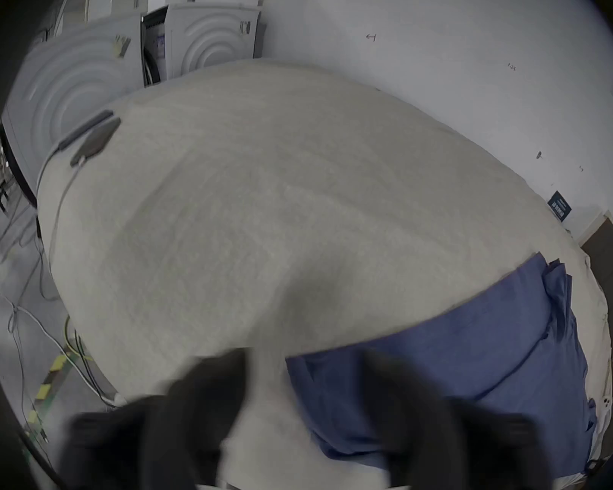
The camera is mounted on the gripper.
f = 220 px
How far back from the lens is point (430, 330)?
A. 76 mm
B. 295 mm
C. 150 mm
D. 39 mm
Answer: C
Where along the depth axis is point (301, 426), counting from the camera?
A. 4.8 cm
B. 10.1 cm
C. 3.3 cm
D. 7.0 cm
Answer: B
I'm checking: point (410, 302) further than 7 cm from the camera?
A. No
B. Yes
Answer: B
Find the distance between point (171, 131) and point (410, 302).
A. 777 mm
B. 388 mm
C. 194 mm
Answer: B
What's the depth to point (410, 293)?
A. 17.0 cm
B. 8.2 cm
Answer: A
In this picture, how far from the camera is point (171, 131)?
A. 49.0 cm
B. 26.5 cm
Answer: B
